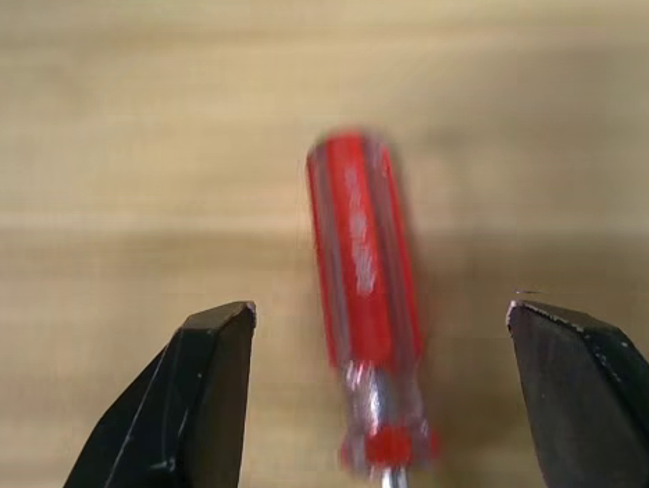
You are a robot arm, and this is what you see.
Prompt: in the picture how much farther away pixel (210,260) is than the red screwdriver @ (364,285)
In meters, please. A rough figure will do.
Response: 0.03 metres.

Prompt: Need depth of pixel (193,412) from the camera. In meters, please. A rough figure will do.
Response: Around 0.07 metres.

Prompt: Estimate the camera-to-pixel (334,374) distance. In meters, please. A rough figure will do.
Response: 0.13 metres.

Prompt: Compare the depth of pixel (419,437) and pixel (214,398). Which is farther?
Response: Pixel (419,437), I'd say.

